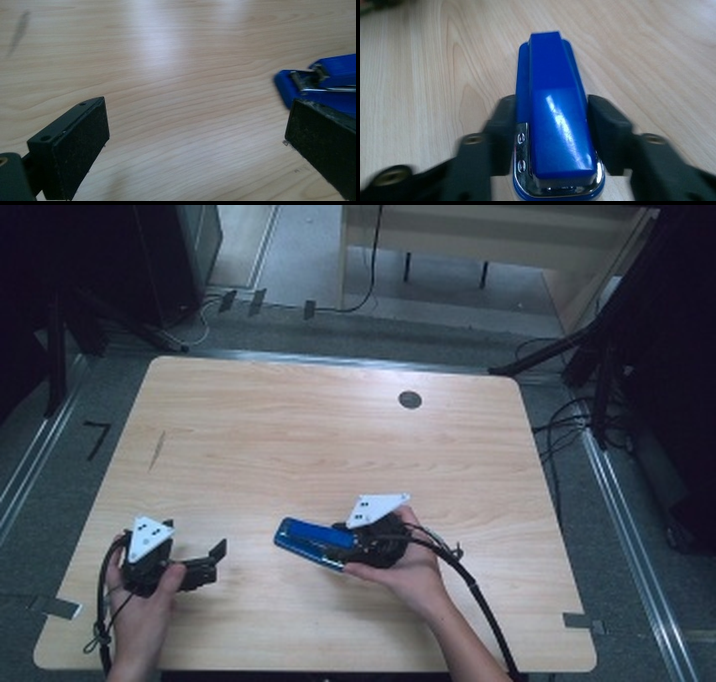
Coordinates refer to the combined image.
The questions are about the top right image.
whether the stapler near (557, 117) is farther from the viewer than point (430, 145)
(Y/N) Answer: N
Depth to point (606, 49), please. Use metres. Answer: approx. 0.174 metres
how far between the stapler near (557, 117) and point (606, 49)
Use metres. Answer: approx. 0.119 metres
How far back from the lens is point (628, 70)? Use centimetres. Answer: approx. 16.0 centimetres
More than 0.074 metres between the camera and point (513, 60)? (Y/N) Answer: Y
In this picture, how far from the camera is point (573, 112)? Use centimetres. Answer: approx. 8.0 centimetres
